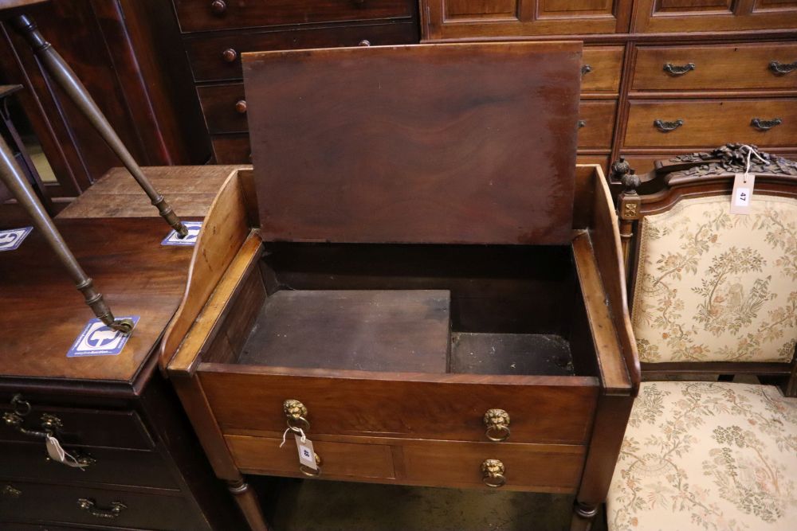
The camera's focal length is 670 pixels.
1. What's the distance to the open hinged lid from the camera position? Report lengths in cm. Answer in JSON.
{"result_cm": 116.4}
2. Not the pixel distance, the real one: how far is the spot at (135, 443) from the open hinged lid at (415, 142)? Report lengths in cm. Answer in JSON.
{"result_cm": 68.1}
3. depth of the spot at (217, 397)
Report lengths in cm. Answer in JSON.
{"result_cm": 102.8}
